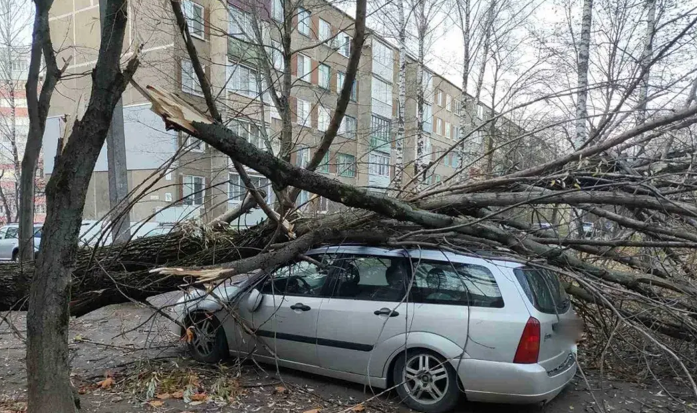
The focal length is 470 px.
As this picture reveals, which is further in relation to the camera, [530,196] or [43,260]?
[530,196]

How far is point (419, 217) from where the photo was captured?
4.38m

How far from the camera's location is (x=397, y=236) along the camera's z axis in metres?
4.61

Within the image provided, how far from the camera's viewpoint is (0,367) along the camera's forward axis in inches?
208

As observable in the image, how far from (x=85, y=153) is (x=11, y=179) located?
35226 mm

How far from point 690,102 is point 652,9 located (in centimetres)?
624

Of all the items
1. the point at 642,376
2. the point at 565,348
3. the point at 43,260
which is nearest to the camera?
the point at 43,260

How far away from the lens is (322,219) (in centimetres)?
504

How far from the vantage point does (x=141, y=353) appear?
559 centimetres

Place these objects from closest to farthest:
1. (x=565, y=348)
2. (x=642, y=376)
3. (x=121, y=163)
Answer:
(x=565, y=348) → (x=642, y=376) → (x=121, y=163)

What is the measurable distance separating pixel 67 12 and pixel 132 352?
27.3 ft

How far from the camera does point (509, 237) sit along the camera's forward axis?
14.9 ft

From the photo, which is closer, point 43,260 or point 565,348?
point 43,260

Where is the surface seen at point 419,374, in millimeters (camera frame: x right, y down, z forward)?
(613, 1442, 4015)

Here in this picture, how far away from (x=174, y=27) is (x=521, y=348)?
5719mm

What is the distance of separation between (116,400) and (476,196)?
12.6ft

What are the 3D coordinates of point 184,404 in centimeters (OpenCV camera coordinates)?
(-141, 170, 404)

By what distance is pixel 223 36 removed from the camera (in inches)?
270

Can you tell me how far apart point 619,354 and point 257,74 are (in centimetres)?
659

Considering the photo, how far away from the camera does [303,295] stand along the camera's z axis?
4687mm

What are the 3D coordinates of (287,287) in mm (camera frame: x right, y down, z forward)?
(-621, 829, 4785)

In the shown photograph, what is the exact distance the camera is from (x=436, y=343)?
12.8 ft
